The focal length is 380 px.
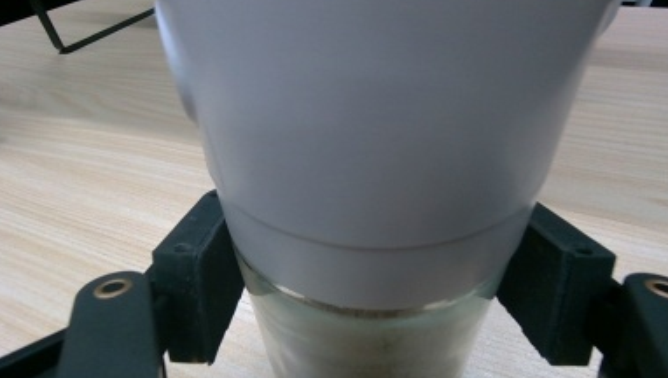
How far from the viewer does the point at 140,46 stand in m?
0.360

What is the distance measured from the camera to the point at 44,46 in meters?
0.373

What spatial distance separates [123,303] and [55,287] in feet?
0.397

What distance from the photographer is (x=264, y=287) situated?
0.073 m

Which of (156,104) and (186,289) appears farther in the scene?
(156,104)

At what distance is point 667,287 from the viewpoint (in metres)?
0.065

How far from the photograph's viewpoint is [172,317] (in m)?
0.070

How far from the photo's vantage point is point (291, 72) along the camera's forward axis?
4.4cm

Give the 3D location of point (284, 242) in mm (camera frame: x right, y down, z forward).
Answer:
(-8, 9, 61)

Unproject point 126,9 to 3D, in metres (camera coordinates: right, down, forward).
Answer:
(-0.256, -0.222, 0.462)

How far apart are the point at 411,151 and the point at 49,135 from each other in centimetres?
27.6

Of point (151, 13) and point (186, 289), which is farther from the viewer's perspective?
point (151, 13)

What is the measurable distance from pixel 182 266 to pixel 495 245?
55 millimetres

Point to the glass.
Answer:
(371, 349)

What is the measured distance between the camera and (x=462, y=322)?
0.076 m

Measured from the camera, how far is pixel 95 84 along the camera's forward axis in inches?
11.72

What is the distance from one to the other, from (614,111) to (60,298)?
32.3 centimetres

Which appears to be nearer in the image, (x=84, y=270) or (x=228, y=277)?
(x=228, y=277)
